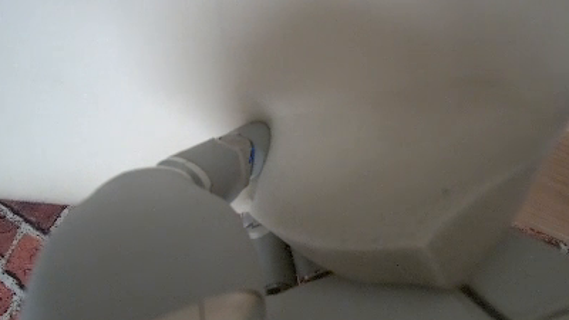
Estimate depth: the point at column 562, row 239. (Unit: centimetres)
36.8

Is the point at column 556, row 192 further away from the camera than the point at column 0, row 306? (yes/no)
no

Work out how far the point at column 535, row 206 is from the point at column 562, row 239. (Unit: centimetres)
7.2

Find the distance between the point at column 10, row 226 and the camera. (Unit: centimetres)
43.1

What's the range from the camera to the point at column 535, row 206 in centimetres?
34.1

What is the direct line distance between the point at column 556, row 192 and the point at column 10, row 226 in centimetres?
66.1

